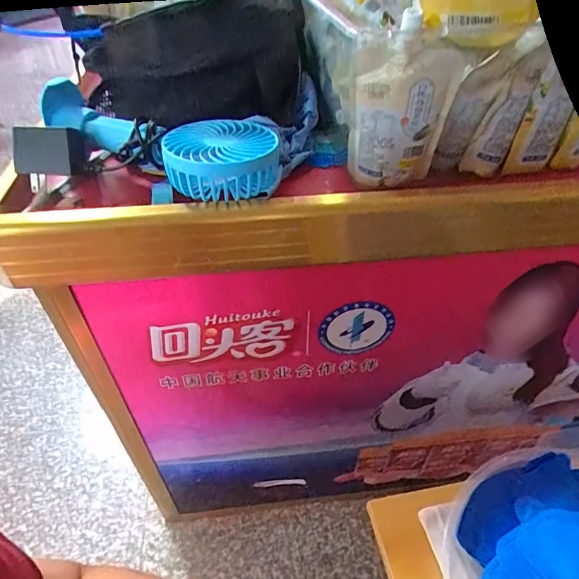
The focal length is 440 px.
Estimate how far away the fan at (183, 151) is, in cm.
42.2
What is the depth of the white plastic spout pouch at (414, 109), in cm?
39.3
